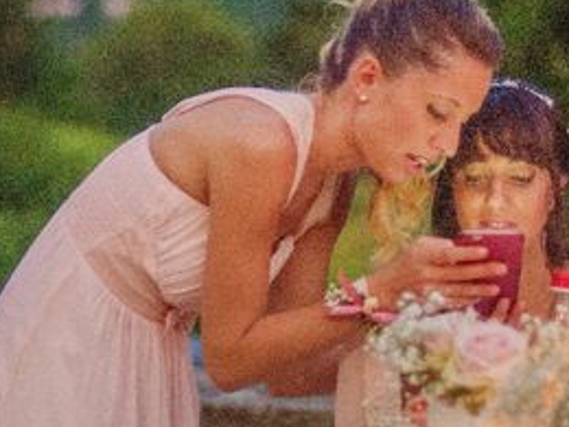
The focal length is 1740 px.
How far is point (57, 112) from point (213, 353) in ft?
15.0

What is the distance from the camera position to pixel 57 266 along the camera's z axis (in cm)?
312

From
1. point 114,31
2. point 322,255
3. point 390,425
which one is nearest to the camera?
point 390,425

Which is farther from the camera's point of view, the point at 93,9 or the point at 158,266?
the point at 93,9

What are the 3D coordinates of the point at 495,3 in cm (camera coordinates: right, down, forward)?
(62, -61, 510)

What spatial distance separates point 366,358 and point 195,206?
0.63 metres

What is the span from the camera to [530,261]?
385 centimetres

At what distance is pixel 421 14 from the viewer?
289 centimetres

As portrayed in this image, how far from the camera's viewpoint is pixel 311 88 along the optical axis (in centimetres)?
326

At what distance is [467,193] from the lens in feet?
12.5

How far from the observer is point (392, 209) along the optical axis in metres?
3.24

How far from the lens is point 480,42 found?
289 cm

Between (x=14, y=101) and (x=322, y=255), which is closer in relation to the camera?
(x=322, y=255)

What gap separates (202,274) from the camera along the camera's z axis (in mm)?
2999

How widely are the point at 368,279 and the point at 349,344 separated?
43cm

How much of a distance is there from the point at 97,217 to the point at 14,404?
361 mm

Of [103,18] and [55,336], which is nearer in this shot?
[55,336]

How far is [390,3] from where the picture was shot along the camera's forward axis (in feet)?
9.64

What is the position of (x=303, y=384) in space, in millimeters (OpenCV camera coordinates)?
(38, 352, 3607)

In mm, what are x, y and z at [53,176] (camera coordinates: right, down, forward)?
(-947, -152, 7097)

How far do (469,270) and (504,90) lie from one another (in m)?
1.19

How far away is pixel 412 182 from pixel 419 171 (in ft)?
0.67

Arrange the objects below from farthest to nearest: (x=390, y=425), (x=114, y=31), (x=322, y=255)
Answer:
(x=114, y=31)
(x=322, y=255)
(x=390, y=425)
